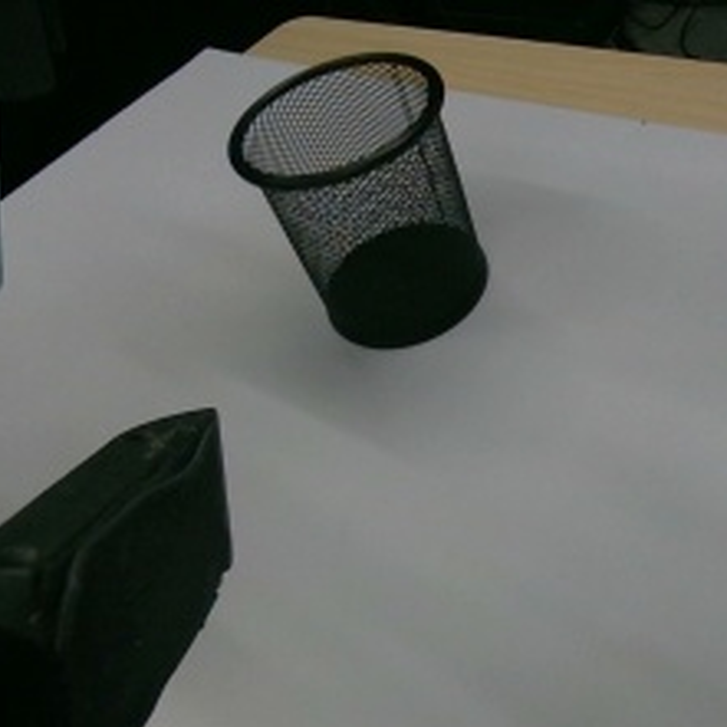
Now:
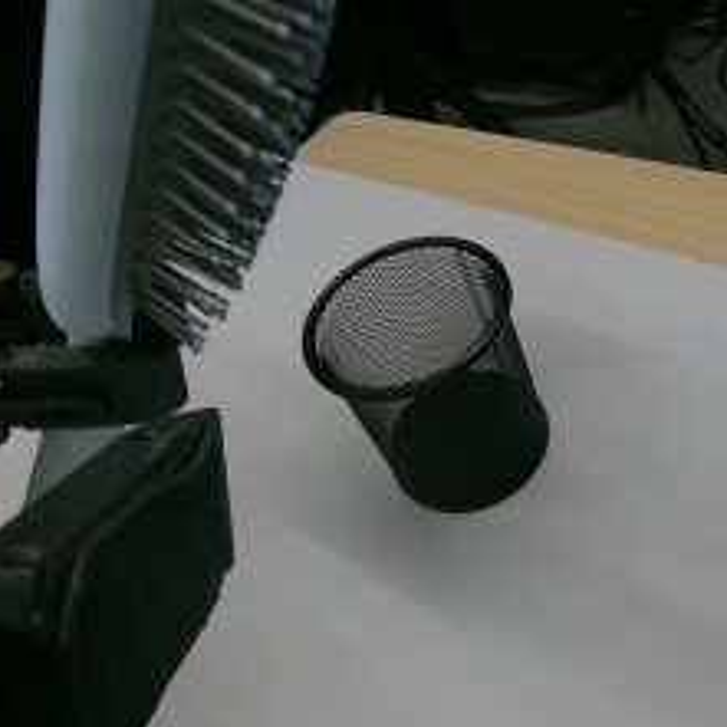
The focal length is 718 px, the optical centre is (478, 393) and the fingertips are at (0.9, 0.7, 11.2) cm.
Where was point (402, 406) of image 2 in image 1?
[330, 217]
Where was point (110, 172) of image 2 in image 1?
out of view
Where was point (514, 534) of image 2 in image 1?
[450, 373]
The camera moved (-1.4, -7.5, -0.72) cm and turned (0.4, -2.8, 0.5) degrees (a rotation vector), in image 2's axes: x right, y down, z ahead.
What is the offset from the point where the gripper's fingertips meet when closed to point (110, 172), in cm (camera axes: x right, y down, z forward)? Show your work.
Same point in image 1: out of view, so can't triangulate
Depth by eye ~ 12.4 cm
Right of the camera = (x - centre x) * depth / focal length = (110 - 478) * 12.4 / 718 = -6.4 cm
Down from the camera = (y - centre y) * depth / focal length = (172 - 393) * 12.4 / 718 = -3.8 cm
From the fingertips = (right, down, depth) - fingertips = (-6.4, -3.8, 12.4) - (0.9, 0.7, 11.2) = (-7.3, -4.5, 1.2) cm
Between the fingers? no
